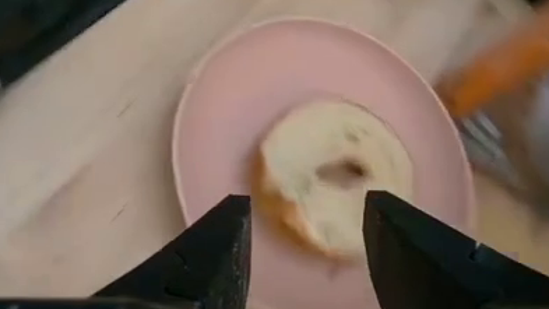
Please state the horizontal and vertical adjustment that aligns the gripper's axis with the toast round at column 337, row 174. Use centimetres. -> Right 2.7 cm, down 5.9 cm
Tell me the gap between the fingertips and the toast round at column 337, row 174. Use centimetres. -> Approximately 14.8 cm
